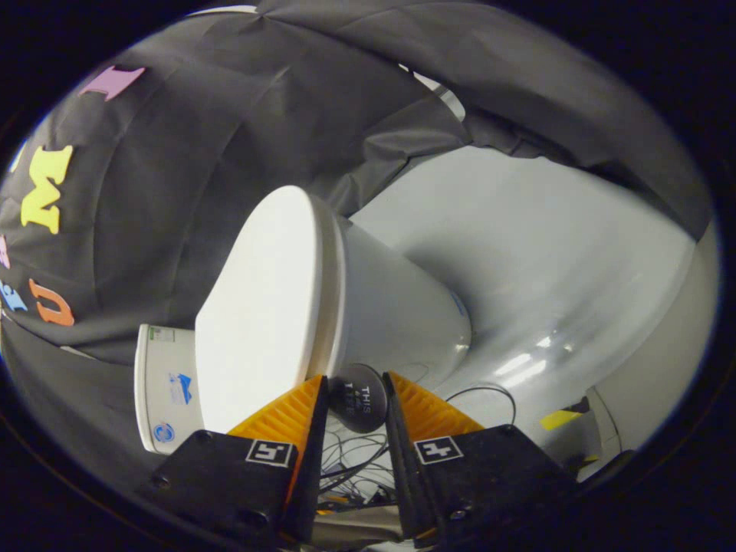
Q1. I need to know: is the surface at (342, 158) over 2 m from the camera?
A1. No

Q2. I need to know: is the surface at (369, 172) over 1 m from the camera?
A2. No

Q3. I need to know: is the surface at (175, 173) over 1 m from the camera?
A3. No

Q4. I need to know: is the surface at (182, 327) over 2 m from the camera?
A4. No

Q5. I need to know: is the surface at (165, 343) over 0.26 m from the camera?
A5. Yes

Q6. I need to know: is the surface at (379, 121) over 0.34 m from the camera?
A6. Yes

